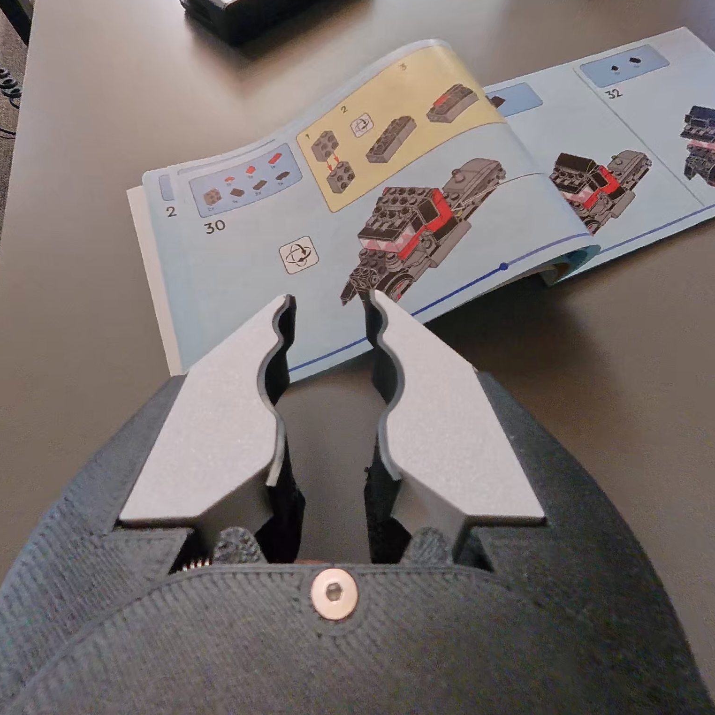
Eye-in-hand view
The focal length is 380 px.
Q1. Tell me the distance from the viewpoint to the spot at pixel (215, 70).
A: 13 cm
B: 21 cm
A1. B

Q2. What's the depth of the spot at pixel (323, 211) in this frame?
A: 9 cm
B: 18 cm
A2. B

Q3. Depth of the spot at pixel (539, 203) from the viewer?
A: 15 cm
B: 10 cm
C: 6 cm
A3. A

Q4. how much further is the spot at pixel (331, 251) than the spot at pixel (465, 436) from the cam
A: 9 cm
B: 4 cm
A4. A

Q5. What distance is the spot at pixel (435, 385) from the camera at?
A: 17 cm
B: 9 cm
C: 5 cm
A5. B

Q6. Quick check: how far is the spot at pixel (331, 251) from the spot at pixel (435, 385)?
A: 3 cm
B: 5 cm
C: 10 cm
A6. C

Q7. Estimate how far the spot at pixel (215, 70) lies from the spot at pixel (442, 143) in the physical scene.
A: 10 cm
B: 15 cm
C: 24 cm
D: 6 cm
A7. B

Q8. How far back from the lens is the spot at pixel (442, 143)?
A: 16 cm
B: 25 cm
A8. A

